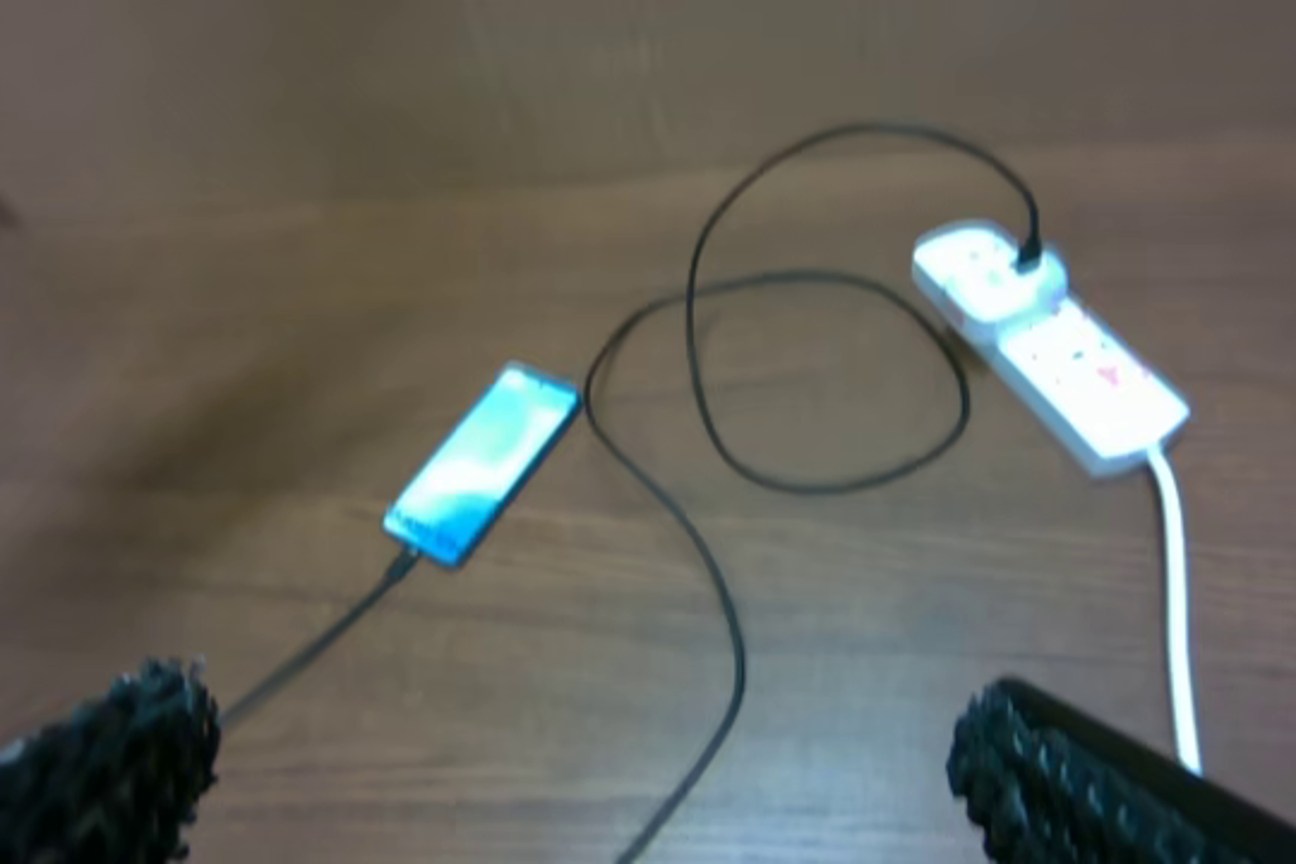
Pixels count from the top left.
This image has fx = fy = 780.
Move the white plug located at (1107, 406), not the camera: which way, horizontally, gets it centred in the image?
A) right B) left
B)
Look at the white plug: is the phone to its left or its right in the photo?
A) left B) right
A)
